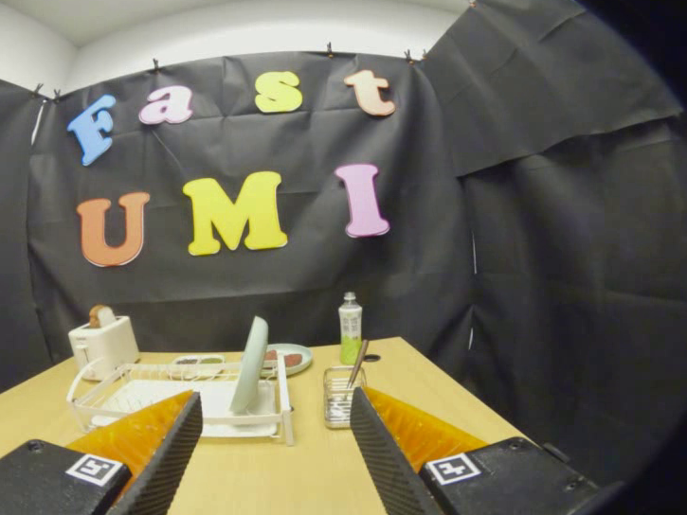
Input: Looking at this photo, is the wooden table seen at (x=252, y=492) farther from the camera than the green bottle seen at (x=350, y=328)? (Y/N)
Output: N
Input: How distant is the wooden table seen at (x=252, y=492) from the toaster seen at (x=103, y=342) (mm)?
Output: Going straight from the toaster seen at (x=103, y=342) to the wooden table seen at (x=252, y=492) covers 590 mm.
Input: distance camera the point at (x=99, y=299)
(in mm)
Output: Along the camera's viewing axis, the point at (x=99, y=299) is 850 mm out.
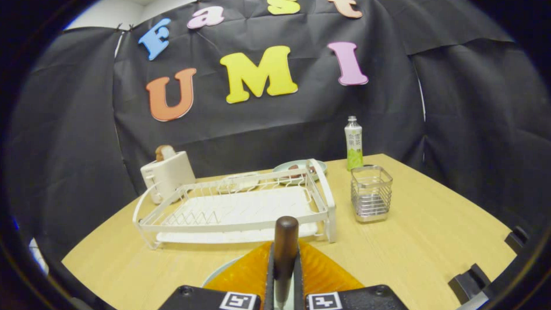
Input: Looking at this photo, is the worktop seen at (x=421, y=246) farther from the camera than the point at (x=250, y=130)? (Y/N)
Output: N
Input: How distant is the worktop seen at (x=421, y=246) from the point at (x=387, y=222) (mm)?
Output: Going straight from the point at (x=387, y=222) to the worktop seen at (x=421, y=246) covers 108 mm.
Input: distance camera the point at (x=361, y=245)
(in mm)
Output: Along the camera's viewing axis, the point at (x=361, y=245) is 270 mm out.
